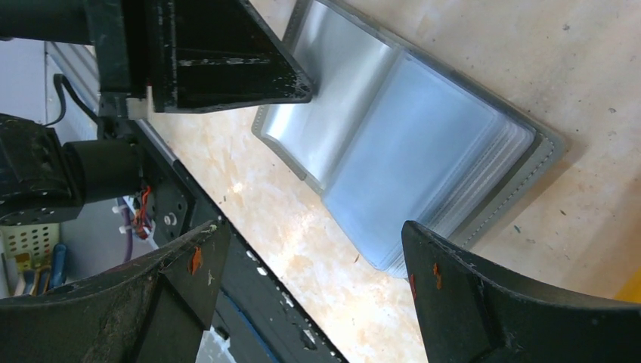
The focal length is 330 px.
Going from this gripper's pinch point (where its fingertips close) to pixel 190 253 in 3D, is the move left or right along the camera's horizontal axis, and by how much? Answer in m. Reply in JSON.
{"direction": "left", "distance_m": 0.040}

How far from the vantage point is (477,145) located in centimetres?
13.4

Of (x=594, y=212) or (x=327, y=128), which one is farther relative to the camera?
(x=327, y=128)

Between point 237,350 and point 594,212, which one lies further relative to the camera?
point 237,350

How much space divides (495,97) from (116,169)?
331mm

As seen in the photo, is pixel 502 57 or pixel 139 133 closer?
pixel 502 57

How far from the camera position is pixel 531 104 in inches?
5.38

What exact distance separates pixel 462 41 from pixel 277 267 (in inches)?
7.85

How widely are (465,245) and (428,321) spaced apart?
61 mm

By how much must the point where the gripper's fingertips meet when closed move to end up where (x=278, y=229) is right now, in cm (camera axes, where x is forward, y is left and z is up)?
(10.2, 2.8, -1.5)

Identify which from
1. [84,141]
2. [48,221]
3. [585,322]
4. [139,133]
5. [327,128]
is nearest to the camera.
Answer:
[585,322]

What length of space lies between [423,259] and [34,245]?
745 mm

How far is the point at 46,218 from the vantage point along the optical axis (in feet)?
0.93

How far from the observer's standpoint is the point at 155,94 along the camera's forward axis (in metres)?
0.14

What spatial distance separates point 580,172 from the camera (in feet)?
0.43

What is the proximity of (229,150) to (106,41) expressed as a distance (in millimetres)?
157

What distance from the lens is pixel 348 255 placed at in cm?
21.3

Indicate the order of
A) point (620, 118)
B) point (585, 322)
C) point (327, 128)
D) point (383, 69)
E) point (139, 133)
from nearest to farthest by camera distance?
point (585, 322), point (620, 118), point (383, 69), point (327, 128), point (139, 133)

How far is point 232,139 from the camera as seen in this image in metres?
0.26

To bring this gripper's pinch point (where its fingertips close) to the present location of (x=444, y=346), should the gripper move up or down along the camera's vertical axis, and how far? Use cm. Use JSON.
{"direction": "down", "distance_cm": 3.0}

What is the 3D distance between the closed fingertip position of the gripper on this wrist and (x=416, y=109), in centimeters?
7.3

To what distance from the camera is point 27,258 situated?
23.52 inches

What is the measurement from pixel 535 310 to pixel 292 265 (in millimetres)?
203

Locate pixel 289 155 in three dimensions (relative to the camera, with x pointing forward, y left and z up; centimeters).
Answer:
(22.8, 2.2, 2.0)

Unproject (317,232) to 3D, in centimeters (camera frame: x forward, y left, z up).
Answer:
(22.6, 0.2, -3.4)

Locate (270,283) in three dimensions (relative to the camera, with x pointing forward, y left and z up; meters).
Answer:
(0.268, 0.041, -0.082)

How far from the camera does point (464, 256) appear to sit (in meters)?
0.10
